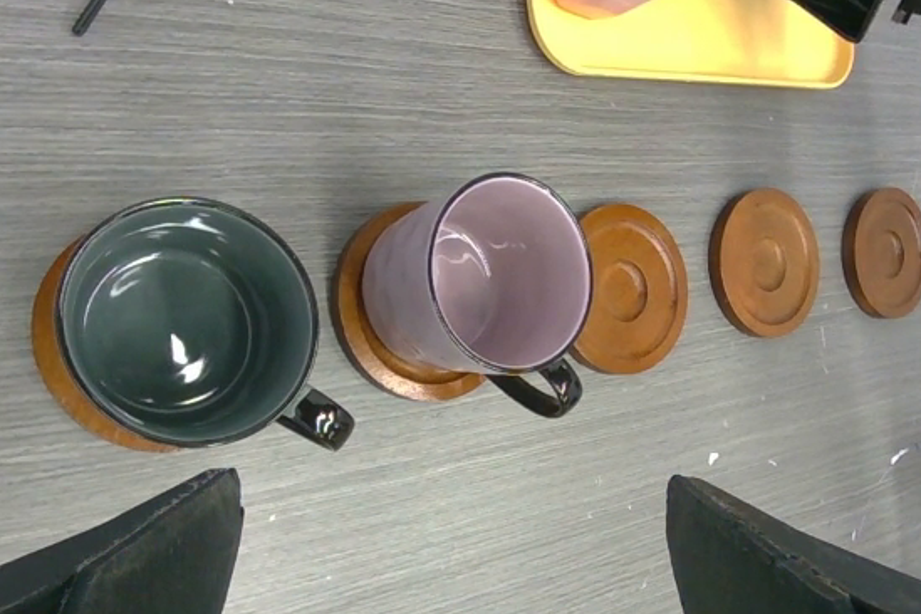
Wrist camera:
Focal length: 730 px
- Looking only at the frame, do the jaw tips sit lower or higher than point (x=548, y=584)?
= Higher
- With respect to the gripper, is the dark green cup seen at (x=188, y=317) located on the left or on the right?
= left
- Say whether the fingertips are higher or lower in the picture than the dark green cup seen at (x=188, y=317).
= Lower
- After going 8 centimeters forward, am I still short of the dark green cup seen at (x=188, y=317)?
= Yes
